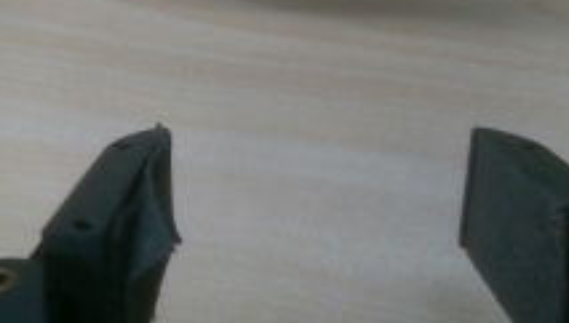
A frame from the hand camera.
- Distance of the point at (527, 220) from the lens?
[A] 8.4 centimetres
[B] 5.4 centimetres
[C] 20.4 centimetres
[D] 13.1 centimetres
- A
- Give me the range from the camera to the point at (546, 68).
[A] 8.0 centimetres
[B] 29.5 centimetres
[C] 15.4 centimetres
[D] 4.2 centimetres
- C
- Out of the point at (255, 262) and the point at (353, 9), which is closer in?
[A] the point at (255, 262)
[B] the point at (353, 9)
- A
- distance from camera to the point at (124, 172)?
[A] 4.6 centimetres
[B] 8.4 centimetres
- B
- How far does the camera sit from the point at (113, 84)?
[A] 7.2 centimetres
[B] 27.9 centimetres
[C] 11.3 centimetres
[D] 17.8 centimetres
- D
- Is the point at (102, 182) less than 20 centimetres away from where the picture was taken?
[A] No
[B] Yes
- B
